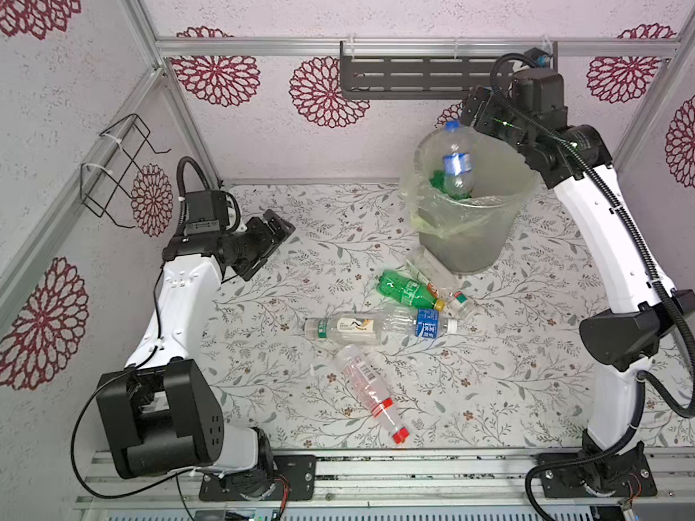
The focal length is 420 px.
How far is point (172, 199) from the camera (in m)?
1.060
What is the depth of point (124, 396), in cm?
41.3
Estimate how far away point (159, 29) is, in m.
0.929
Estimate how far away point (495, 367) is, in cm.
88.7
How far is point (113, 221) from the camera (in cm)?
75.7
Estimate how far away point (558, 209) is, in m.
1.173
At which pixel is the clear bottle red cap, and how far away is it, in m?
(372, 388), 0.808 m
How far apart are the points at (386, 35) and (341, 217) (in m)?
0.476
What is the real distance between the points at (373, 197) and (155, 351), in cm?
80.9
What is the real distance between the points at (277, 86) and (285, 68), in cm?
6.0
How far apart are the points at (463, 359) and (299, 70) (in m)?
0.769
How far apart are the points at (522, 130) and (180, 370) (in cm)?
51.4
